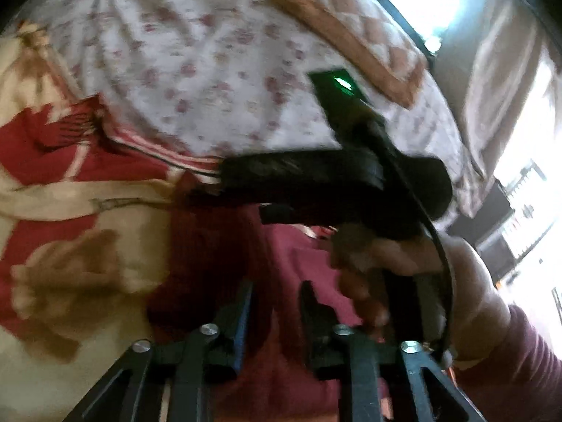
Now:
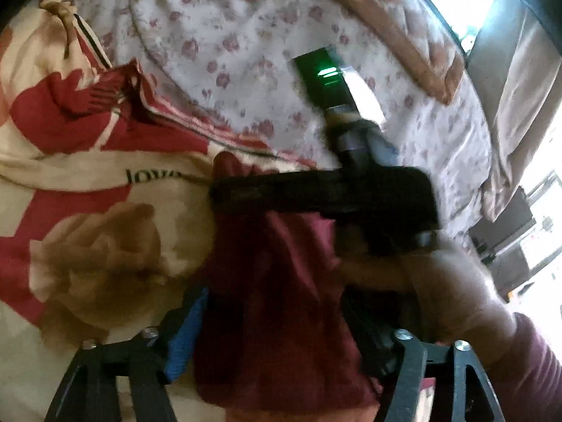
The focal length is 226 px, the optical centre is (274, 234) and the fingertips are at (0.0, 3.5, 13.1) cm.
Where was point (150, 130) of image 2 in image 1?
[114, 160]
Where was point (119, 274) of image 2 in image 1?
[87, 293]
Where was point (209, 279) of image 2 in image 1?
[166, 296]
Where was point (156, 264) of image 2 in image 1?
[119, 283]
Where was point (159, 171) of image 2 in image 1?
[122, 199]
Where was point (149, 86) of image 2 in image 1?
[112, 117]
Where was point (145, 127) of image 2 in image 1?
[110, 157]
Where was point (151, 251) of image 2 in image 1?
[114, 272]
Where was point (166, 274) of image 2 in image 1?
[126, 291]
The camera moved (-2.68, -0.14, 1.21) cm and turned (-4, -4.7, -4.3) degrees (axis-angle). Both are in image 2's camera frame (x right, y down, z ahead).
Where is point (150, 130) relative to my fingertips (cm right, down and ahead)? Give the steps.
In image 1: (114, 160)
Lens distortion: too large to triangulate
Depth: about 20.7 cm
Right of the camera: about -14.0 cm
Down from the camera: about -11.7 cm
From the fingertips = (right, down, depth) - fingertips = (-14.0, -11.7, 20.7) - (0.0, 3.5, 13.1) = (-14.0, -15.2, 7.6) cm
Is that point where the fingertips would close? no
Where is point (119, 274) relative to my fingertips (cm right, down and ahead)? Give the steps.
In image 1: (87, 293)
Lens distortion: too large to triangulate
Depth: about 11.1 cm
Right of the camera: about -9.4 cm
Down from the camera: about 2.4 cm
From the fingertips = (right, down, depth) - fingertips = (-9.4, 2.4, 11.1) - (0.0, 3.5, 13.1) = (-9.4, -1.1, -2.0) cm
Is that point where the fingertips would close? no
